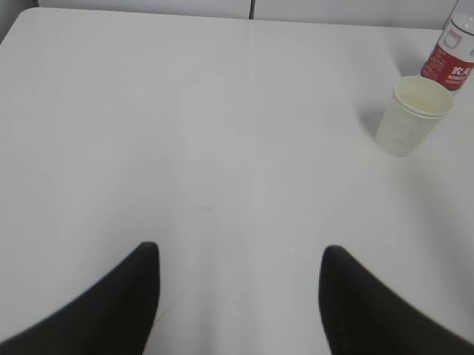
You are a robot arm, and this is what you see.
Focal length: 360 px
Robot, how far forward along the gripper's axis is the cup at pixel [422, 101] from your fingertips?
approximately 33.3 cm
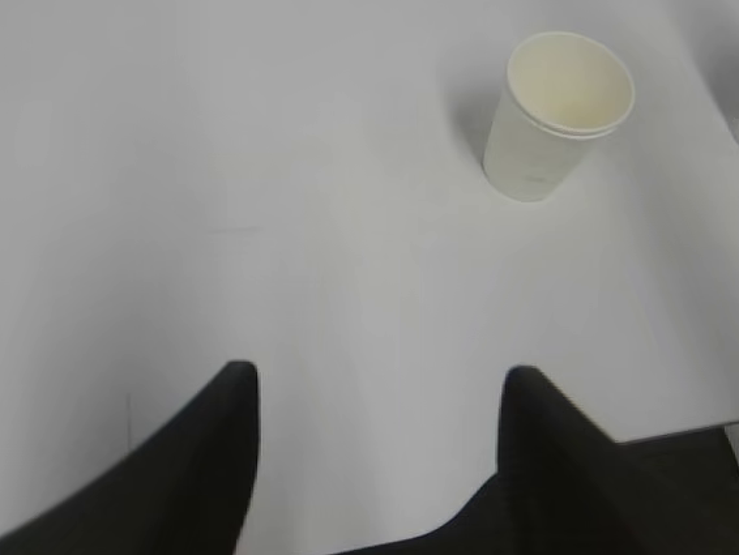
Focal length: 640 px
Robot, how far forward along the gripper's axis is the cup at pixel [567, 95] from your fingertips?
approximately 27.3 cm
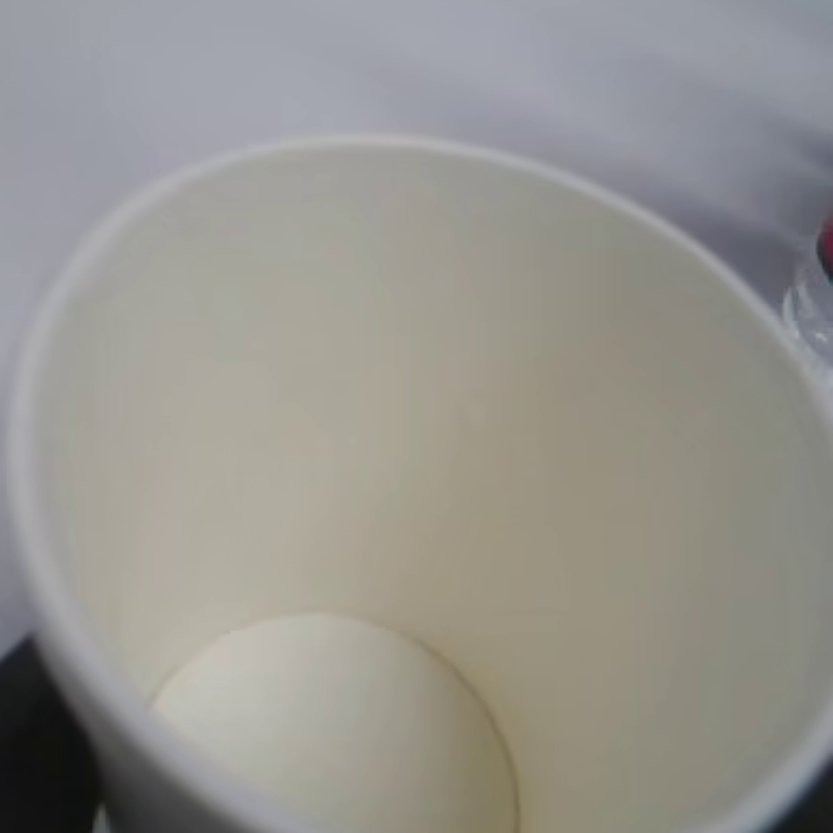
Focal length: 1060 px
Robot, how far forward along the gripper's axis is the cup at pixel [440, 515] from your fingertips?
approximately 2.6 cm
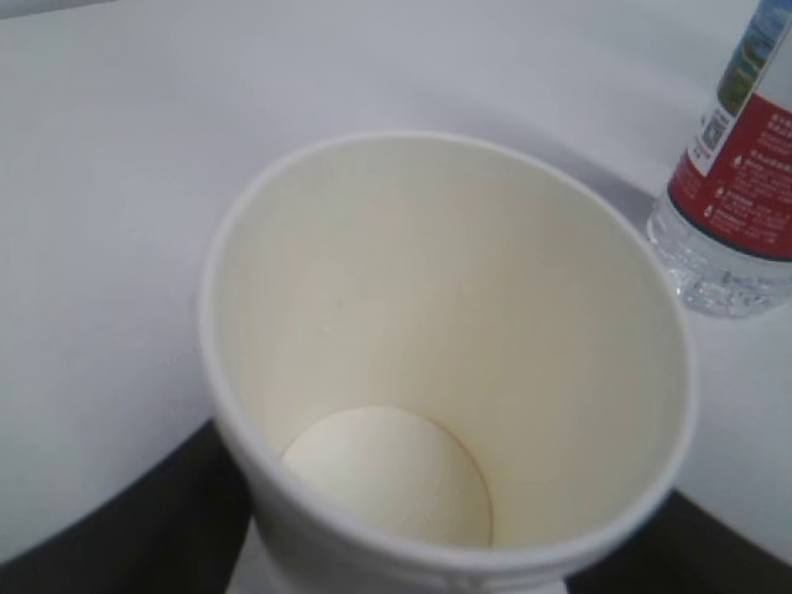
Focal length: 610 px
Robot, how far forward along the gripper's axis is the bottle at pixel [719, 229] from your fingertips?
approximately 11.4 cm
